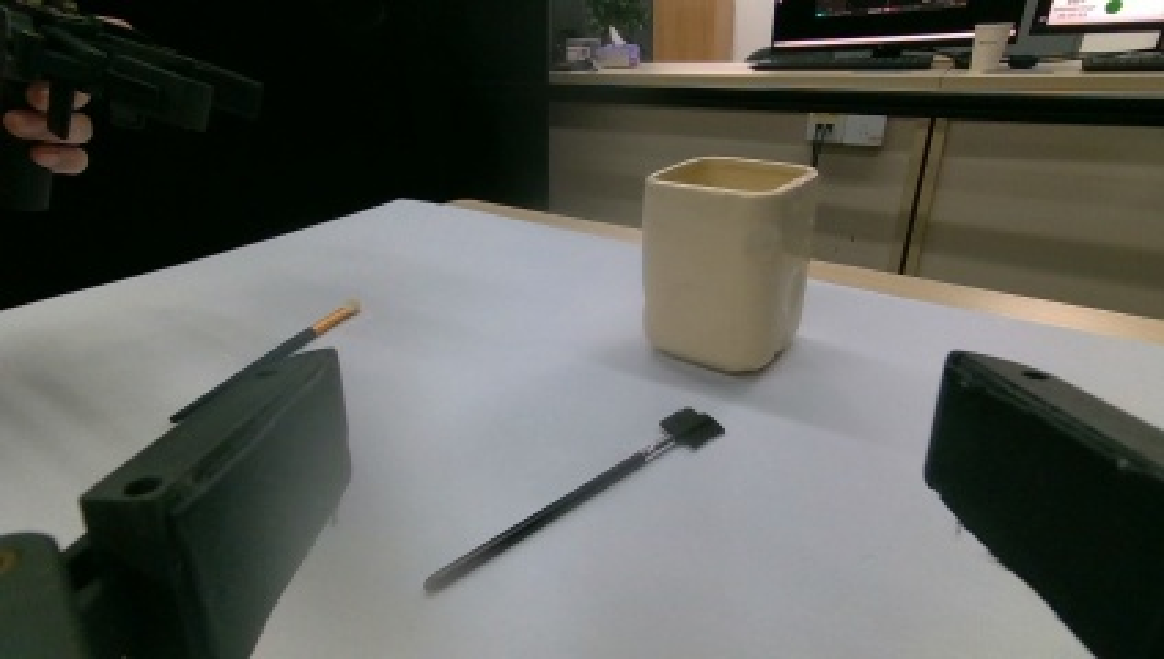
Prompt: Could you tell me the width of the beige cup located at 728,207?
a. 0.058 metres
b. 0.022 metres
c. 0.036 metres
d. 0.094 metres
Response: d. 0.094 metres

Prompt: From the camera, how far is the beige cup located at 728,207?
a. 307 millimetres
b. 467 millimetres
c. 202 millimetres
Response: a. 307 millimetres

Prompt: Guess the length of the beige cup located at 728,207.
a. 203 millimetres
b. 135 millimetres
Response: b. 135 millimetres

